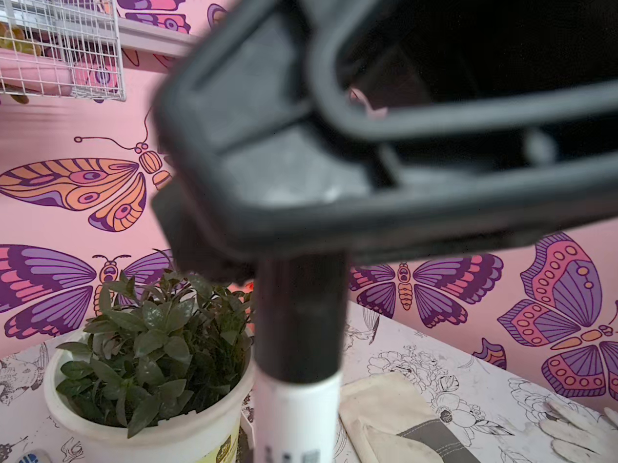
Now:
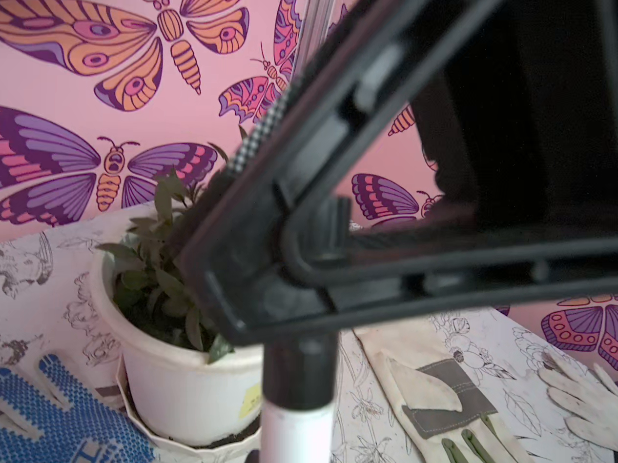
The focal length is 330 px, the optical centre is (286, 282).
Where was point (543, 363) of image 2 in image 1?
[545, 413]
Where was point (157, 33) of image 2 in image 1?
[140, 170]
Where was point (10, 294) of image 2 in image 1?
[6, 402]
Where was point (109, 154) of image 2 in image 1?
[103, 268]
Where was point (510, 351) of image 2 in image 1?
[506, 405]
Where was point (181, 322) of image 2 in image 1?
[115, 403]
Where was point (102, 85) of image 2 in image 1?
[95, 215]
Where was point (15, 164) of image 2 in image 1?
[21, 287]
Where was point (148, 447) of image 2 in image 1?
out of view
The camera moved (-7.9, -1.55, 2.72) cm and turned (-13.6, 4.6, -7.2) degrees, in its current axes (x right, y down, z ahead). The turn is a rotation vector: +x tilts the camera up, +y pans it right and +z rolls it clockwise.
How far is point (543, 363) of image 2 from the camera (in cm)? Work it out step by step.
Same point in image 1: (545, 413)
Lens distortion: small, but non-square pixels can throw off triangulation
Depth by eye ≈ 49.3 cm
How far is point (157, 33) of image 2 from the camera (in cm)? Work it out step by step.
Same point in image 1: (140, 170)
Lens distortion: small, but non-square pixels can throw off triangulation
Depth by eye ≈ 43.5 cm
